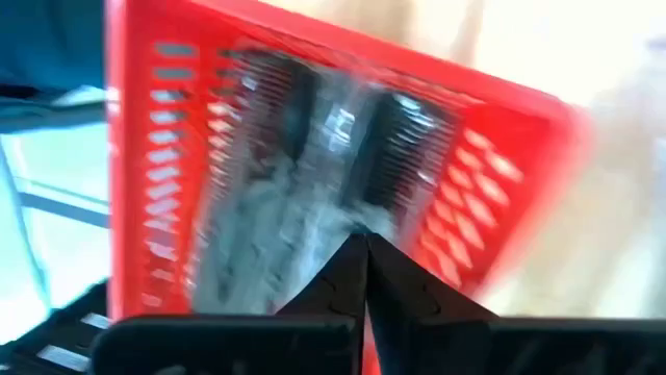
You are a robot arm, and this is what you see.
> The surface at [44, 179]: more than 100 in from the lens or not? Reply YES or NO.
NO
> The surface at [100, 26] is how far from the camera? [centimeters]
Depth: 33.4 cm.
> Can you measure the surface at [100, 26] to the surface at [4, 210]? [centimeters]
Best guess: 180.0 cm.
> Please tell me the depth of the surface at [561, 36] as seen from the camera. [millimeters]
It's 108 mm away.
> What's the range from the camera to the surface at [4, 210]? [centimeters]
Looks like 155.6 cm.
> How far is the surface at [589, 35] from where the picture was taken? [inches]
Somewhere near 4.2 in.
